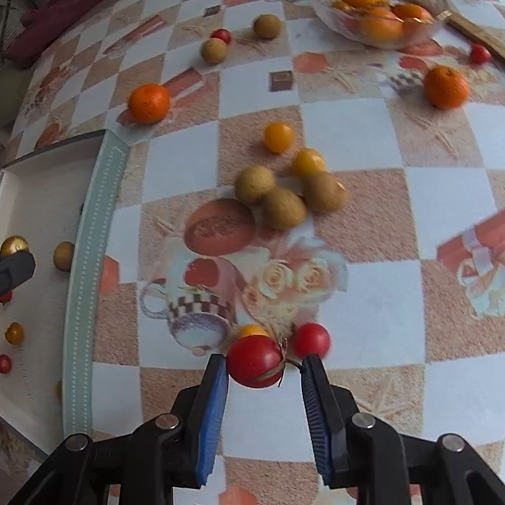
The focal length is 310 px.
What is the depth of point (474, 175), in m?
0.167
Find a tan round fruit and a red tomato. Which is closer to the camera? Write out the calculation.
Tan round fruit: at (255, 182), depth: about 18.1 cm
Red tomato: at (252, 357), depth: about 11.5 cm
Depths: 11.5 < 18.1
Closer to the camera: red tomato
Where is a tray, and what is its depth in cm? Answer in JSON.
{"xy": [56, 193], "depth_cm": 25.8}
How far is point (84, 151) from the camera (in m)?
0.241
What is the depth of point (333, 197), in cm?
17.0
